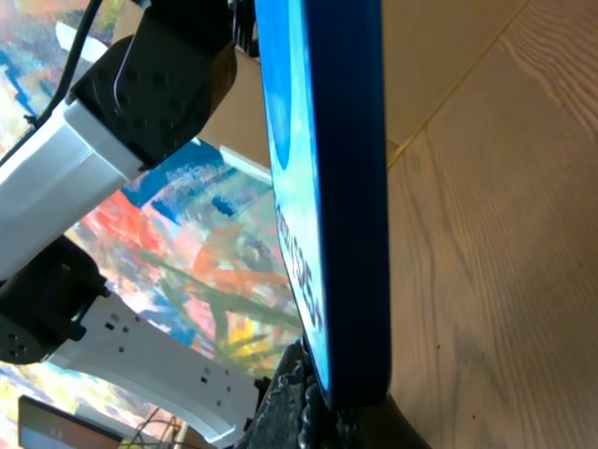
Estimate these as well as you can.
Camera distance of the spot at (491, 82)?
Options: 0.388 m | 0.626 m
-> 0.626 m
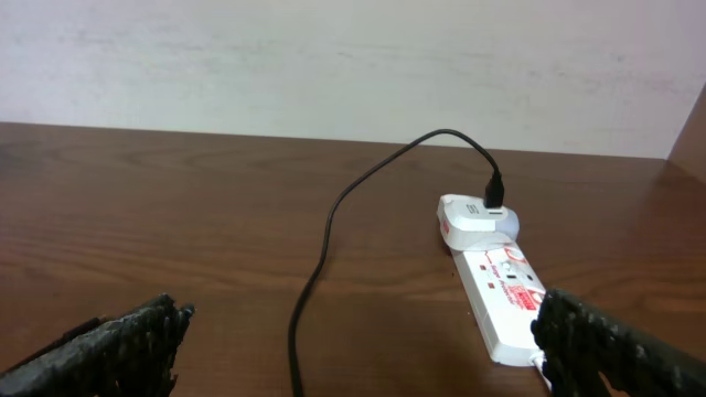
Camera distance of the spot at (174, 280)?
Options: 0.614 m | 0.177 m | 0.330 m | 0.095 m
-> 0.330 m
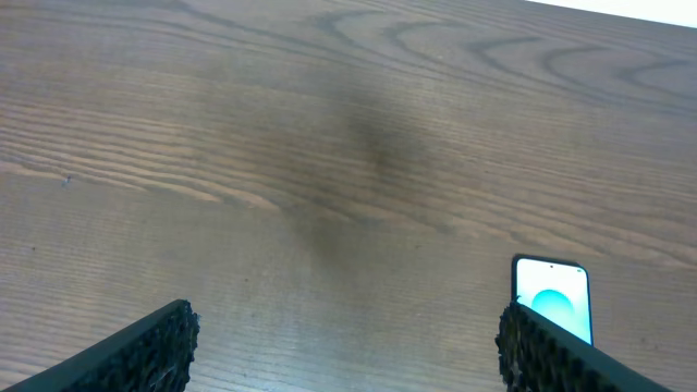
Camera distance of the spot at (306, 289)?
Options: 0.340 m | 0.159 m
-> 0.340 m
